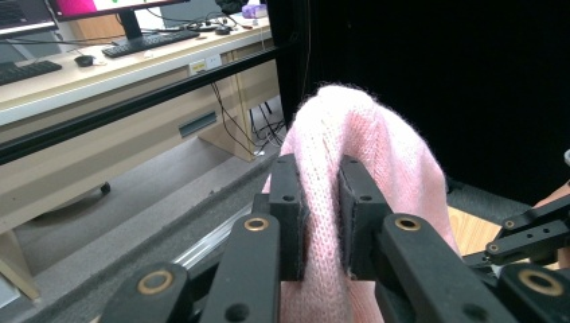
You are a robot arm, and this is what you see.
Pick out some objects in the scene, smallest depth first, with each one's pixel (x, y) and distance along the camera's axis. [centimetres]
- white desk: [34, 185], 102.9 cm
- black keyboard: [16, 73], 106.8 cm
- black computer mouse: [84, 61], 112.5 cm
- black keyboard: [145, 43], 134.0 cm
- black computer mouse: [222, 30], 146.5 cm

